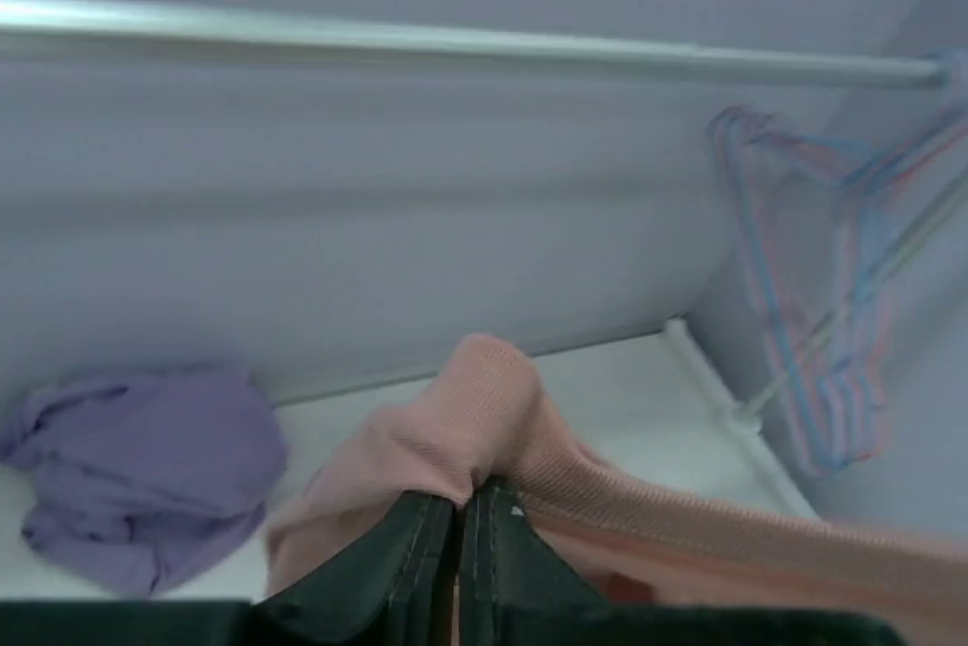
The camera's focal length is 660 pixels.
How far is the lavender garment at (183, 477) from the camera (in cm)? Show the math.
True span ≈ 22.4 cm
Edge pixels: (37, 499), (284, 463)
Span in the image = √((284 − 37)² + (499 − 463)²) = 250 px
Distance = focal length × true span / span in the image = 660 × 22.4 / 250 = 59.1 cm
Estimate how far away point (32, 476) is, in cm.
60.9
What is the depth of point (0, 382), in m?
0.597
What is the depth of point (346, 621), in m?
0.068
